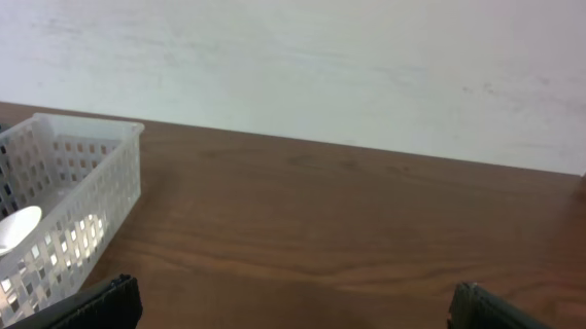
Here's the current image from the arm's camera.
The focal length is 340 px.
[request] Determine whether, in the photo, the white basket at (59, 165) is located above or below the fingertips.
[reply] above
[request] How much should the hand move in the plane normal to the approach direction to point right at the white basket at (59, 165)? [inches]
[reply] left by 11.0 inches and down by 2.8 inches
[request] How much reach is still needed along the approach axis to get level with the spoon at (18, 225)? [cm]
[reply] about 19.9 centimeters
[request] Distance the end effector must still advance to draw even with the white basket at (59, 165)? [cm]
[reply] about 29.3 centimeters
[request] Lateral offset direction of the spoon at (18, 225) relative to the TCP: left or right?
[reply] left
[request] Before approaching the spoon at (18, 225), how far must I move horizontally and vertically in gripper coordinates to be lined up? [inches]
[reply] left by 10.5 inches and down by 3.9 inches
